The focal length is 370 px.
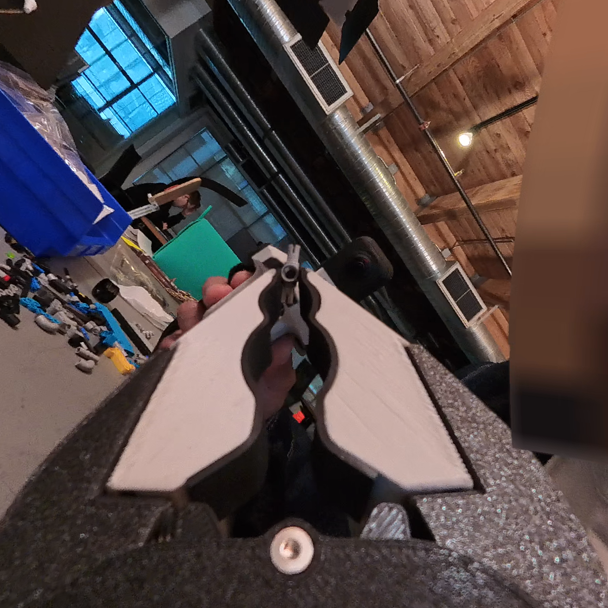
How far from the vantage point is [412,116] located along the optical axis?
389.8 cm

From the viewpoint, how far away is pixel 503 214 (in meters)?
3.806

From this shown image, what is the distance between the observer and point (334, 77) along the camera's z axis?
11.380 feet

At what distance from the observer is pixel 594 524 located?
0.263m

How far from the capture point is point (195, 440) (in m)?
0.070

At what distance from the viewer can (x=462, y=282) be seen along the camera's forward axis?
4.148 m

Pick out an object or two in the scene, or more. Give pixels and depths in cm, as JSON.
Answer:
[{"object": "small grey pin", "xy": [289, 273], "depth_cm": 13.7}]

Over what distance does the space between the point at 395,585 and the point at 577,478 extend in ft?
1.076

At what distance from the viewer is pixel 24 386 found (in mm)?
251

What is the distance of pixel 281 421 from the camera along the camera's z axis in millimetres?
343

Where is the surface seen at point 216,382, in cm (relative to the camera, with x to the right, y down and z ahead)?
(-2.0, 1.8, 8.3)

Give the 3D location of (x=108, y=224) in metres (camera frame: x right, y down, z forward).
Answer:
(-0.325, -0.130, 0.616)
